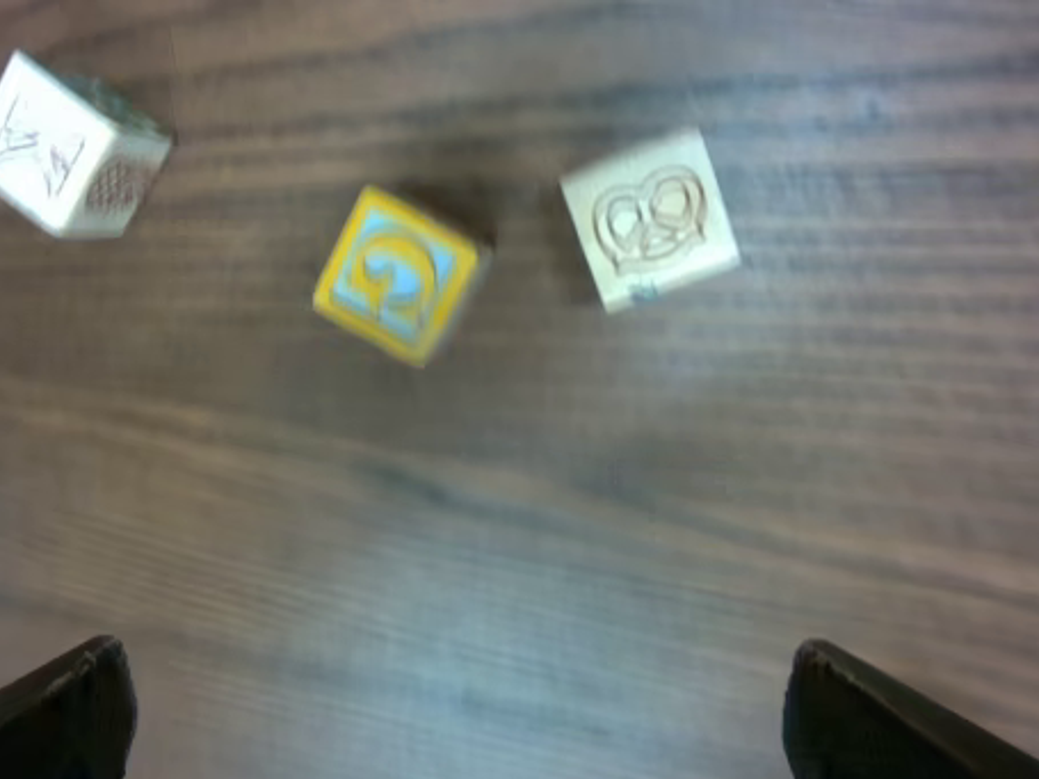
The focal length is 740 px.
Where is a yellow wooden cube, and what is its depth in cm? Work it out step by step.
Location: (403, 272)
Opposite edges: (338, 245), (460, 312)
Size in pixels = sqrt((460 - 338)**2 + (312 - 245)**2) = 139 px
True size ~ 3.1 cm
Distance from the camera = focal length * true size / size in pixels = 740 * 3.1 / 139 = 16.5 cm
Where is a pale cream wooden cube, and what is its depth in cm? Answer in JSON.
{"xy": [67, 149], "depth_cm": 17.3}
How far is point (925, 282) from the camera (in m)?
0.176
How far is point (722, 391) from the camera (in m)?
0.190
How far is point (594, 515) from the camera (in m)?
0.204
